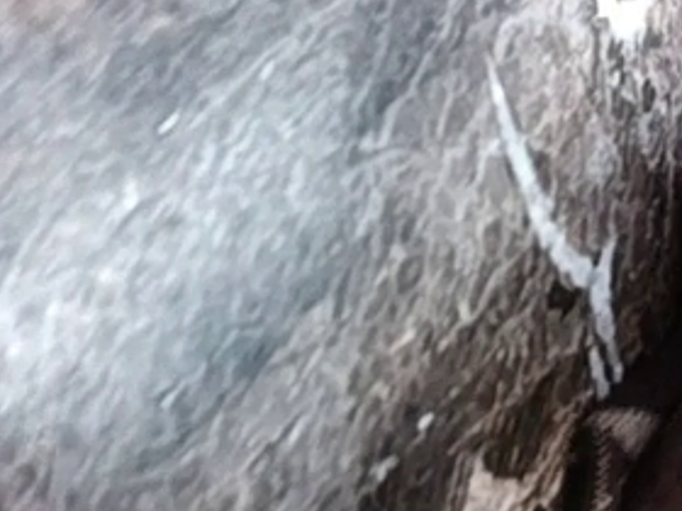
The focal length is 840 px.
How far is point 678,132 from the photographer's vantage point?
146 millimetres

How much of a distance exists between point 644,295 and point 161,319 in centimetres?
10.1

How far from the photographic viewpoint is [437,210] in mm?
100

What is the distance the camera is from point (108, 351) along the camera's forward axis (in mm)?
72

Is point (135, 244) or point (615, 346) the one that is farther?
point (615, 346)

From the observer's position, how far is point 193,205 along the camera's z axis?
76 mm

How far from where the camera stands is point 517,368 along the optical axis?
4.68 inches

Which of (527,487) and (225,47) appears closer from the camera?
(225,47)

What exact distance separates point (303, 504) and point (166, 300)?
31 mm

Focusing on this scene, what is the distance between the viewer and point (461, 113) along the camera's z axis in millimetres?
100

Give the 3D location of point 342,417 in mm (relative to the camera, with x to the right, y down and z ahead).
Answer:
(0, 18, 94)

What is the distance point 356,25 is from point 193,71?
0.021 meters

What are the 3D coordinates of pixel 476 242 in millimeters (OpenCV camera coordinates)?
(17, -2, 106)

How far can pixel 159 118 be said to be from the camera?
0.234 ft

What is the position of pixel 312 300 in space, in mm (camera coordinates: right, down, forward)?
(-3, 5, 88)

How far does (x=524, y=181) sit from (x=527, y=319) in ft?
0.068

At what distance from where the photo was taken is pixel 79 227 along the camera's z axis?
6.8cm

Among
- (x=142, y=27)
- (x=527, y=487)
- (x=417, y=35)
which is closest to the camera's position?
(x=142, y=27)

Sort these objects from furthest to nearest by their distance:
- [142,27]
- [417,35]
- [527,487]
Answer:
[527,487] → [417,35] → [142,27]

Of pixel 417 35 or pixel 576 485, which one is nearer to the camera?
pixel 417 35

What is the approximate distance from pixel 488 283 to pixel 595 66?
0.126 ft

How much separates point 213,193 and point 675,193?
0.103m

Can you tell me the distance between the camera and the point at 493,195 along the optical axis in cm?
10.7
